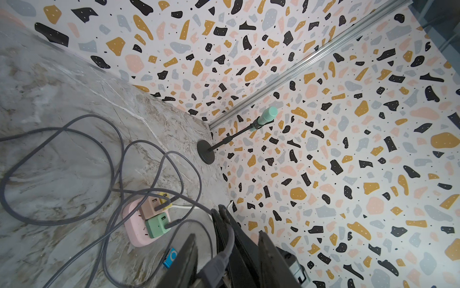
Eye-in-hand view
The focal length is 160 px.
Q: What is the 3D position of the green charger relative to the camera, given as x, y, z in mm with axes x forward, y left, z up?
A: (348, 154, -148)
